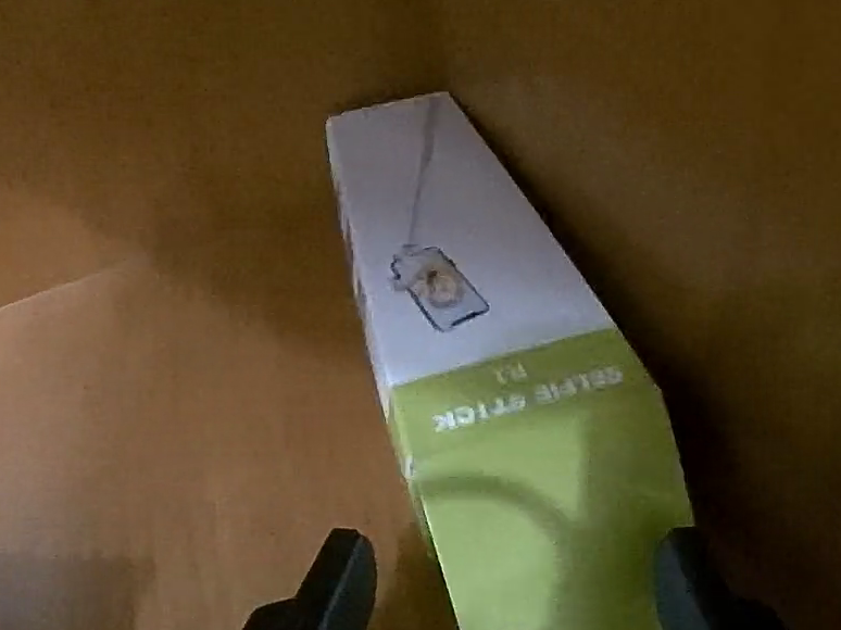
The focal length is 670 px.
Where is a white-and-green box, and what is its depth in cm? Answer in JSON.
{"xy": [507, 391], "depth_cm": 13.6}
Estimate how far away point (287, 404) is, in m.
0.193
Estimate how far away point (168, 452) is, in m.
0.180
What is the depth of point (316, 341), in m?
0.213
